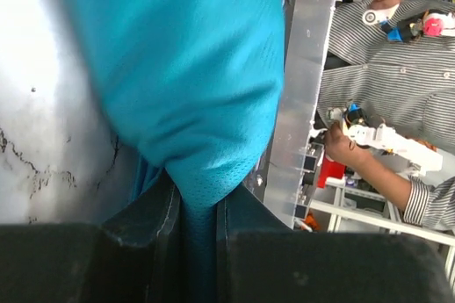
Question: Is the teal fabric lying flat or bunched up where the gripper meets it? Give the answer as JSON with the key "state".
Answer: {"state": "bunched up"}

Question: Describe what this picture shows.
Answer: A dark gripper holds bunched teal fabric over a pale, scuffed surface, while a person in a striped shirt holds a white device on the right.

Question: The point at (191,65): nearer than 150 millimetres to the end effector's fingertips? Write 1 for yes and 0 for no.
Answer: 1

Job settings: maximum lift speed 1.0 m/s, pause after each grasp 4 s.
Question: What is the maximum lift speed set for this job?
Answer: 1.0 m/s

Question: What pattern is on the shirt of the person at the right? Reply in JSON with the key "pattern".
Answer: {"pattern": "striped"}

